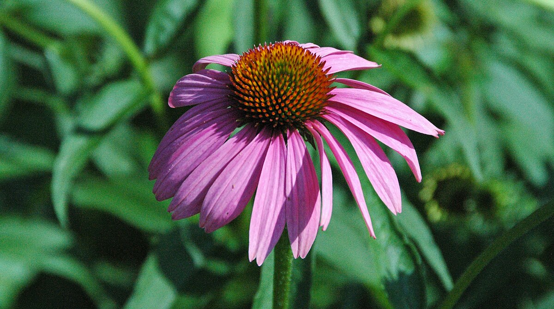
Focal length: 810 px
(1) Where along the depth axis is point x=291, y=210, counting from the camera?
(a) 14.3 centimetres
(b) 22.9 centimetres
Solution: b
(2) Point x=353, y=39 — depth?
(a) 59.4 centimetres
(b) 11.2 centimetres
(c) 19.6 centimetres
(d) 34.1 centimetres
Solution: d
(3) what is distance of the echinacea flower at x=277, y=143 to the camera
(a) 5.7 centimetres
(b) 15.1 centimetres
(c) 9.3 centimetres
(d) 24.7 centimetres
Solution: d
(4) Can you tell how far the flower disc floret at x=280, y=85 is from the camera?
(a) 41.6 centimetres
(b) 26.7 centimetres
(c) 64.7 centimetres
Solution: b
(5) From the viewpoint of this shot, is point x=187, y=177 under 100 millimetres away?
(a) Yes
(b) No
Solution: b
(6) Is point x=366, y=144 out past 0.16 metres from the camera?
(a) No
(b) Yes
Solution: b
